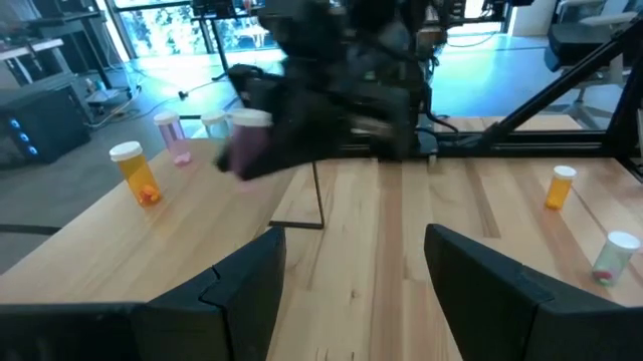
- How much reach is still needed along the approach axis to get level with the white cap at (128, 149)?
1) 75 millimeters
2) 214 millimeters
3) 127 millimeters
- 2
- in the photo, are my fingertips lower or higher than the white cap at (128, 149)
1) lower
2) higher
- 1
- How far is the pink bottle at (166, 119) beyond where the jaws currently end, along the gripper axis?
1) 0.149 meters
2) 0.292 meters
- 2
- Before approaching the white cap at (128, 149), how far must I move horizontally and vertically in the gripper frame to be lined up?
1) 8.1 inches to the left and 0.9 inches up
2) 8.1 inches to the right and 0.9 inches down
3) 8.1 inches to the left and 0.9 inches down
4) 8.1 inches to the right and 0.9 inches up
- 3
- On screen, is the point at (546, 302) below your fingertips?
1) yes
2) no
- 1
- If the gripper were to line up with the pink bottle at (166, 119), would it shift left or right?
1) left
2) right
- 1
